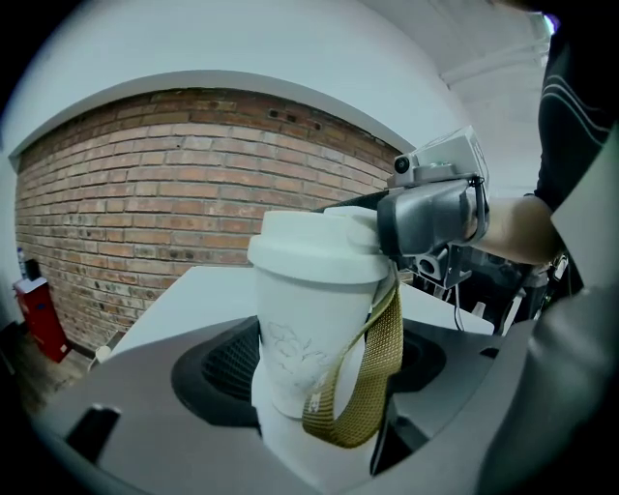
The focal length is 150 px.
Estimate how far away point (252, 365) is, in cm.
7.2
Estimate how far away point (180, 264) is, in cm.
43.4
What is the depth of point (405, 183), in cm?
11.9
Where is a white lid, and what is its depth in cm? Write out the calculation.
Position in the image: (334, 247)
Endpoints: (318, 214), (318, 280)
Size in pixels = 280 − 214 = 66 px
Real size ≈ 2.3 cm
Distance from the camera = focal length × real size / size in pixels = 150 × 2.3 / 66 = 5.2 cm
